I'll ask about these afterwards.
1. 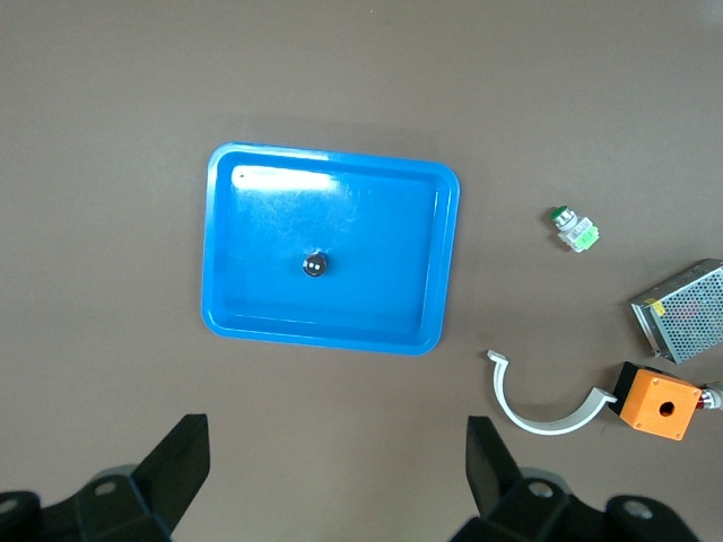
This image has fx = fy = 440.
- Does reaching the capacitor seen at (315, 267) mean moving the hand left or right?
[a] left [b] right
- a
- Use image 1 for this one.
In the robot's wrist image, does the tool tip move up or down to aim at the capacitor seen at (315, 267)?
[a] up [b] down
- a
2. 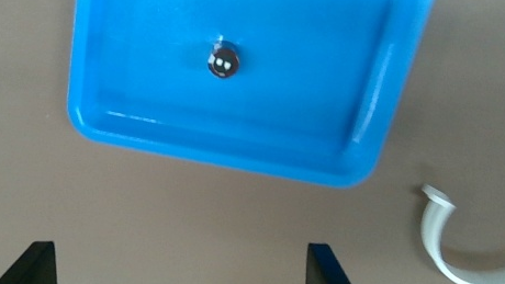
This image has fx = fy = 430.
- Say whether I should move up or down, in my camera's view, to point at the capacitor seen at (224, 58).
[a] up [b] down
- a
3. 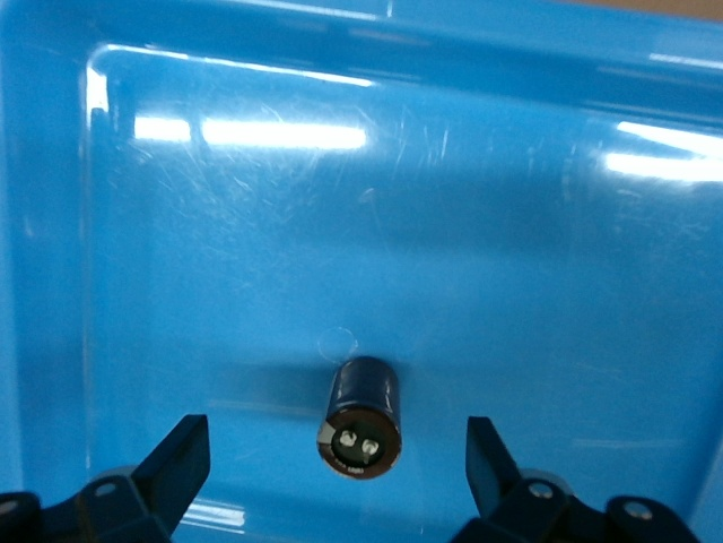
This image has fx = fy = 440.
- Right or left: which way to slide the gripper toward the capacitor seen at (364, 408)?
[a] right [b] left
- a
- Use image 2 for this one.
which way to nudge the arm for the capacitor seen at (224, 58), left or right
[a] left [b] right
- b
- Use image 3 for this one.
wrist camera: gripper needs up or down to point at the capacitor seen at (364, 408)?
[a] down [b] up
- b
